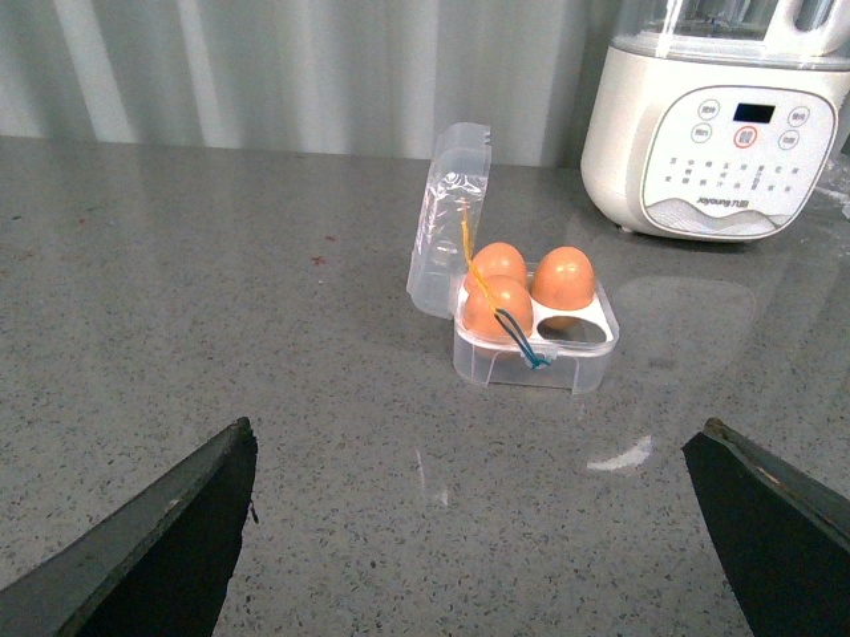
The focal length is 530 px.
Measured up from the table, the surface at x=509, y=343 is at 34 millimeters.
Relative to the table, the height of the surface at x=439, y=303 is 45 millimeters.
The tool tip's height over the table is 133 millimeters.
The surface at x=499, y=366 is 16 millimeters above the table.
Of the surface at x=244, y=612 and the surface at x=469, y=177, the surface at x=469, y=177 is higher.
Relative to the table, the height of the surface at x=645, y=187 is 63 millimeters.
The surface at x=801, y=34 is 189 millimeters above the table.
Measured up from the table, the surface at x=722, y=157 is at 96 millimeters.
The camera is 205 millimeters above the table.
